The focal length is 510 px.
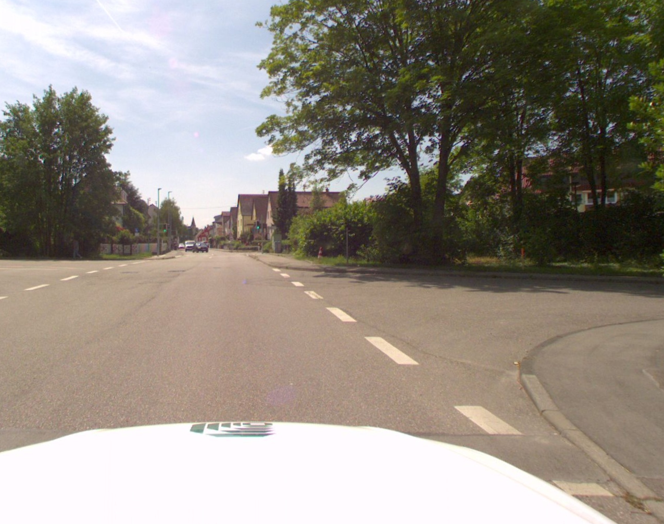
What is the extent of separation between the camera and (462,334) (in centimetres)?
832

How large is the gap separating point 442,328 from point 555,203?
2071 cm

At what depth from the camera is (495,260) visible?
82.3ft

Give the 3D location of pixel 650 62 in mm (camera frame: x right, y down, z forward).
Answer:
(3097, -2001, 5769)

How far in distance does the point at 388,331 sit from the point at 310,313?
195 cm

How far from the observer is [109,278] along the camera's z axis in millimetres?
17501

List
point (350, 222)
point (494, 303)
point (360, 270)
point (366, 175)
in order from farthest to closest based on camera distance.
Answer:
point (350, 222), point (366, 175), point (360, 270), point (494, 303)

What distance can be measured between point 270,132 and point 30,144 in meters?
24.7

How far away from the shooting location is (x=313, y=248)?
30391mm

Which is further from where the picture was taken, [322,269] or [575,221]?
[575,221]

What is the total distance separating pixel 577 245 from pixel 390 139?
977 centimetres

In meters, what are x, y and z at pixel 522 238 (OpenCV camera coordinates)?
(8.75, -1.21, 26.80)

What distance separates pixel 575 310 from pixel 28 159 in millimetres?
39107

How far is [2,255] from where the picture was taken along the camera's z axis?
35.9 m

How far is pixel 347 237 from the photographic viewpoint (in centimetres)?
2894

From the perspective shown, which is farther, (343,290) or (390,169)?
(390,169)

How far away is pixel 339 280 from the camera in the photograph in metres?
17.4

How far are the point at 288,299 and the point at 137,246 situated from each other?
5017 cm

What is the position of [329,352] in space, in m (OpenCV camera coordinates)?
(-0.09, 1.17, 6.89)

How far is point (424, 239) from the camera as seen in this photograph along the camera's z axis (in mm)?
21157

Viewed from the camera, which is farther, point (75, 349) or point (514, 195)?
point (514, 195)

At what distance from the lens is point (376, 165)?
26761 mm

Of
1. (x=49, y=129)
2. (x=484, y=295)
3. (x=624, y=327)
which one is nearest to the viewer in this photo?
(x=624, y=327)
